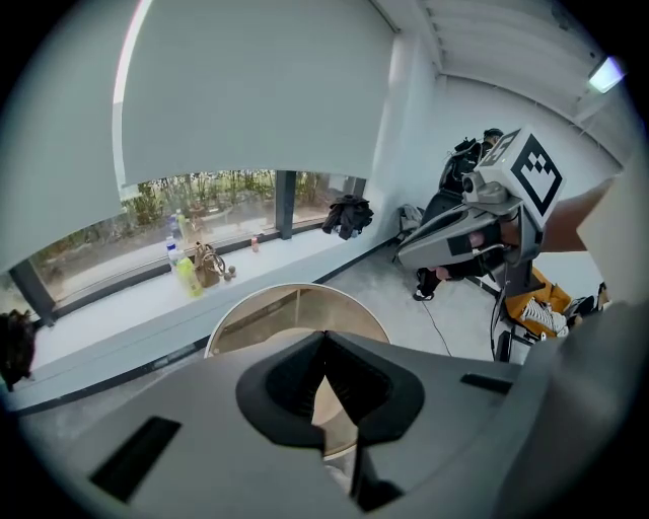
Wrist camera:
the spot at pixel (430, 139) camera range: 1.58 m
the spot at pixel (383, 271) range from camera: 1.75 m
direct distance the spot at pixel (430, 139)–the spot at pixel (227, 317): 2.87 m
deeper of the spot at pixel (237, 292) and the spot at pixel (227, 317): the spot at pixel (237, 292)
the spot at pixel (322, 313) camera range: 0.69 m
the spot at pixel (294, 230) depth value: 1.24 m
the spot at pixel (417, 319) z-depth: 1.20 m
